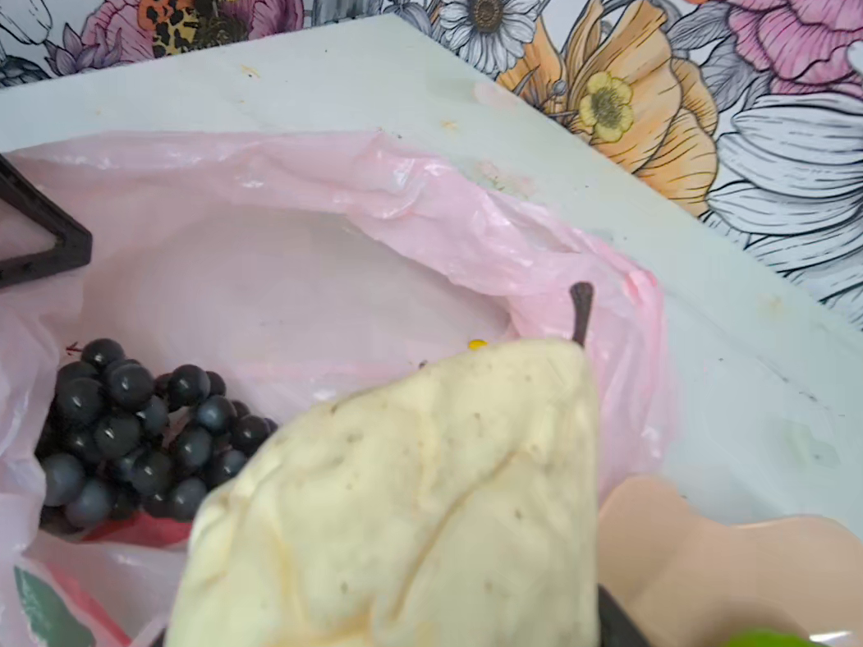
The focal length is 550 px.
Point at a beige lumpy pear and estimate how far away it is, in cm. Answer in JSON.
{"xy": [384, 624], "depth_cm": 6.5}
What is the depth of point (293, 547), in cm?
6.9
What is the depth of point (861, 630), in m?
0.244
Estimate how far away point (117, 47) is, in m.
0.548
